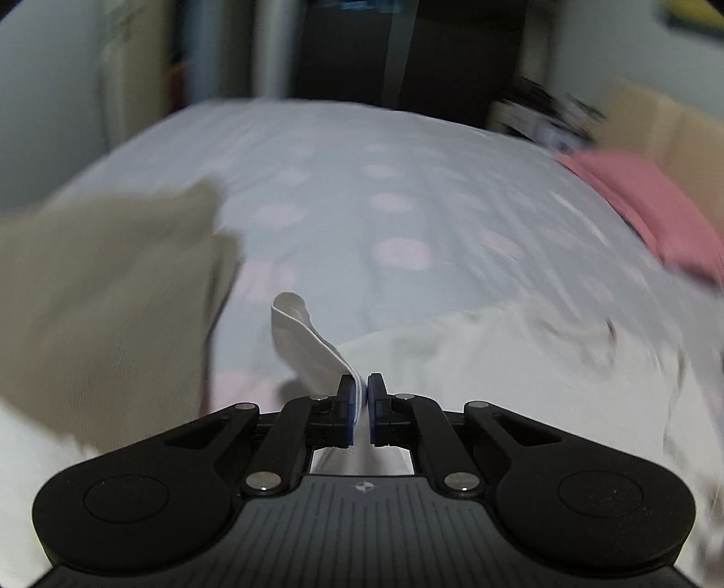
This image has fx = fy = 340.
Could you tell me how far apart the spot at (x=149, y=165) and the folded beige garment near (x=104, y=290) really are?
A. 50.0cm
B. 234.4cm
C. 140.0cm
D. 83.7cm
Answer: A
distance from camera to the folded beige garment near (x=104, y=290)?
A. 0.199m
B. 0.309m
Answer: A
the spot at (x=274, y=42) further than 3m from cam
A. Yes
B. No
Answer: B
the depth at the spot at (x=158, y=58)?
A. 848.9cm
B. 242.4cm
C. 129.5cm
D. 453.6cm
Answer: C
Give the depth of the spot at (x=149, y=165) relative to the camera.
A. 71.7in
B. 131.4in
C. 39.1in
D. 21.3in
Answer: D
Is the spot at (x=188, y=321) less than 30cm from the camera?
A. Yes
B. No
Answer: A
